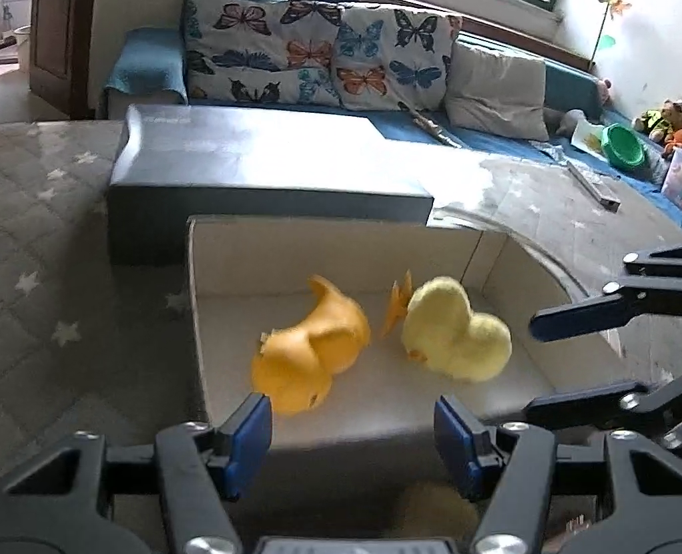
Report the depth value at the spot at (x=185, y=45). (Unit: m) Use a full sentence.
Relative to the camera, the spot at (x=185, y=45) sits at a depth of 1.67 m.
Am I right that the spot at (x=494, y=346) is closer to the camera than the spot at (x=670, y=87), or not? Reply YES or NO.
YES
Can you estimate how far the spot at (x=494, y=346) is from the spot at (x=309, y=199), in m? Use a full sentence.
The direct distance between the spot at (x=309, y=199) and the spot at (x=494, y=346) works out to 0.19 m.
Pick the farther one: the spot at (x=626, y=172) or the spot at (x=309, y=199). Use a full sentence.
Comparing how far the spot at (x=626, y=172) and the spot at (x=309, y=199) are from the camera, the farther is the spot at (x=626, y=172).
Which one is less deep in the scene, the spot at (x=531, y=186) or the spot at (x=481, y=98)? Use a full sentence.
Between the spot at (x=531, y=186) and the spot at (x=481, y=98), the one closer to the camera is the spot at (x=531, y=186).
